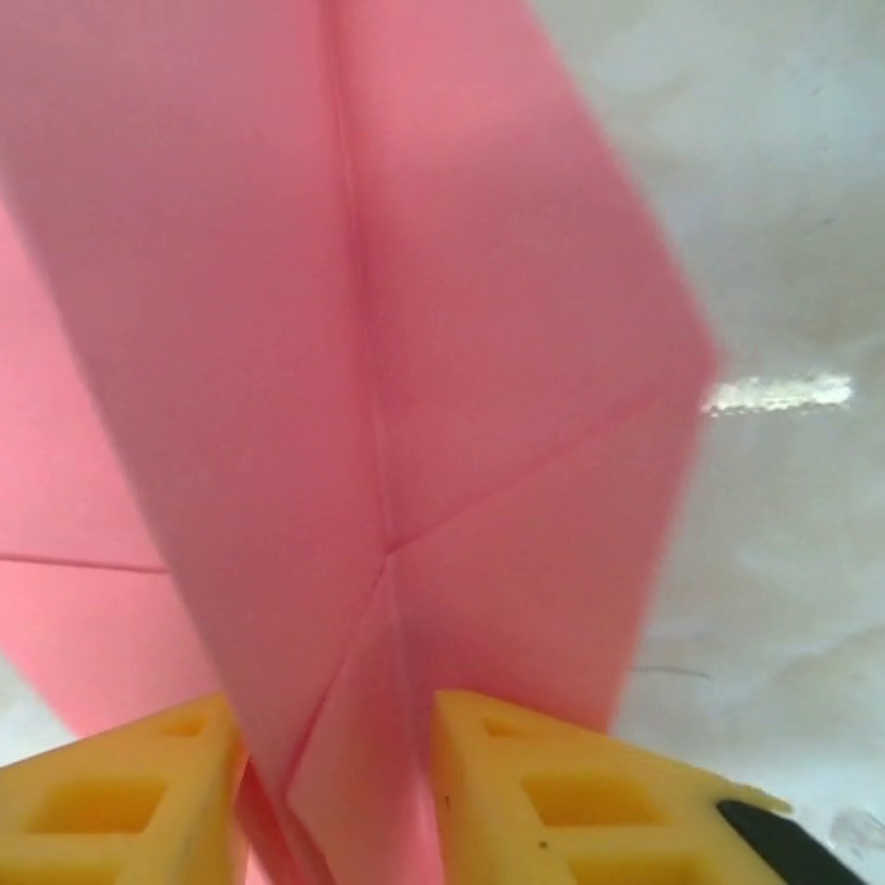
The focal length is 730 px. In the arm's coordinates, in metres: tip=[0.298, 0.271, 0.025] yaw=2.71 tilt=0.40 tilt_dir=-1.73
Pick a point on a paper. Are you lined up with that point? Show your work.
Paper: at (351, 266)
Spot straight below the gripper: (346, 724)
Offset right in the picture: about -0.001 m
Offset up in the picture: about 0.060 m
Picture right, in the arm's axes = (cos(yaw), sin(yaw)) = (cos(2.71), sin(2.71)) = (-0.908, 0.418)
Picture up, in the arm's axes = (-sin(yaw), cos(yaw)) = (-0.418, -0.908)
Move = offset right * picture right + offset up * picture up = -0.001 * (-0.908, 0.418) + 0.060 * (-0.418, -0.908) = (-0.024, -0.055) m
New position = tip + move = (0.298, 0.271) + (-0.024, -0.055) = (0.274, 0.216) m
Length of the move = sqrt((-0.024)^2 + (-0.055)^2) = 0.060 m
Lined up (within 0.02 m)? 0.060 >= 0.02, so no
